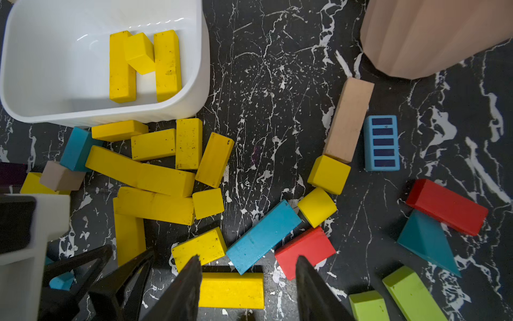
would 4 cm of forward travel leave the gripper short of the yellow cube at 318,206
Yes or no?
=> Yes
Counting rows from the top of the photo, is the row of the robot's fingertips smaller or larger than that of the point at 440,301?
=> Smaller
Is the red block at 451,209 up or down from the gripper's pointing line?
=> Down
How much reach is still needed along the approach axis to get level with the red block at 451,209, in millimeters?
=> 83 mm
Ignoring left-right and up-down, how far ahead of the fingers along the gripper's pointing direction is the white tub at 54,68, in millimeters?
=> 200 mm
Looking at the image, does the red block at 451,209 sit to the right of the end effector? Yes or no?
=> Yes
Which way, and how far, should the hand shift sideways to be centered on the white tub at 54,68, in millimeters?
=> 260 mm left
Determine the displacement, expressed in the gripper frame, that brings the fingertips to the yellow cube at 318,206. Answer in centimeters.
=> 7.1 cm right; 3.4 cm down; 8.7 cm forward
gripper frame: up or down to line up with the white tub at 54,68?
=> Up
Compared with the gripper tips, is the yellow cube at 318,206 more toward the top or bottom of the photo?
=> Top
